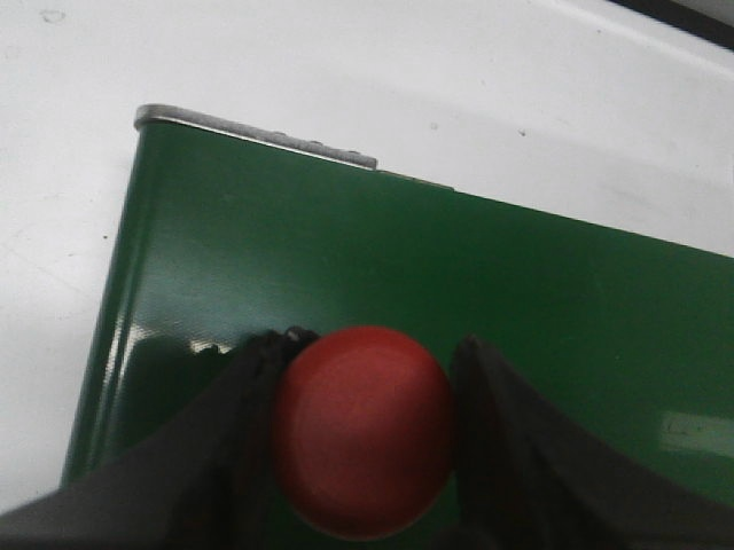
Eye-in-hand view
Which of pixel (701,232) and pixel (414,481) is at the greater distance from the camera?
Pixel (701,232).
Estimate how far from the lens pixel (88,299) is.
0.227 m.
Please identify which of pixel (593,203) and pixel (21,232) is nearest the camera.
Pixel (21,232).
Now find how far pixel (88,299) is from pixel (414,481).
0.171 m.
Which of pixel (397,246) and pixel (711,358) is at the greater distance from the camera?
Pixel (711,358).
